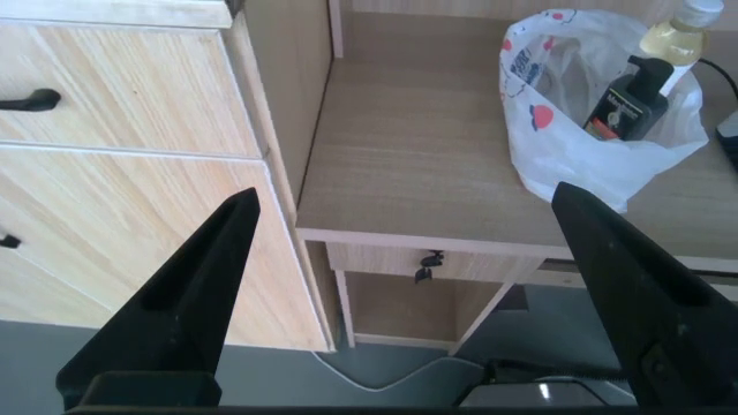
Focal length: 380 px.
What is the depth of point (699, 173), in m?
0.500
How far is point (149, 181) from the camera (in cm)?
39.2
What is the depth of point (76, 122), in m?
0.326
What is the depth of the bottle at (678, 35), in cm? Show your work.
Actual size ~ 5.4 cm
Edges: (662, 22), (700, 54)
Apparent size = sqrt((700 - 662)**2 + (54 - 22)**2) = 50 px
Distance = focal length * actual size / apparent size = 380 * 5.4 / 50 = 41.0 cm
